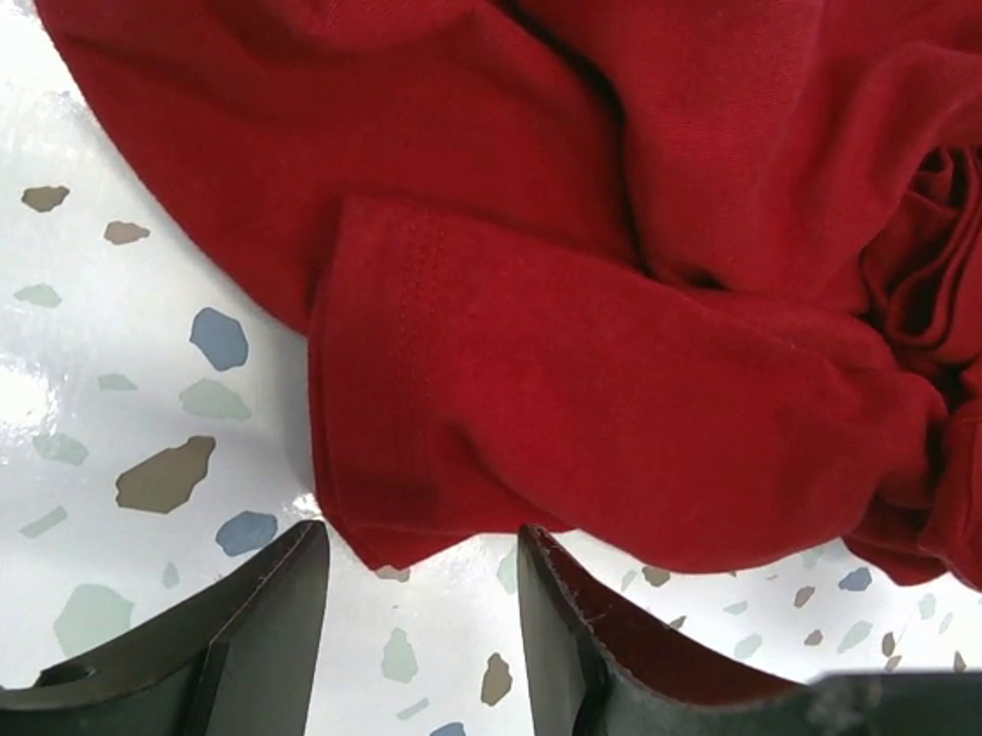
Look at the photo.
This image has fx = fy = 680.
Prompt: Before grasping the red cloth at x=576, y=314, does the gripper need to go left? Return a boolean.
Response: false

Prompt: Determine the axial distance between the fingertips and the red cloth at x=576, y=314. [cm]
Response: Approximately 4.6 centimeters.

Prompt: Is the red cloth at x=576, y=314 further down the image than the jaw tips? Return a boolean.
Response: False.

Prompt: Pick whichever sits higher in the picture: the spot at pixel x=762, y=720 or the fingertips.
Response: The fingertips.

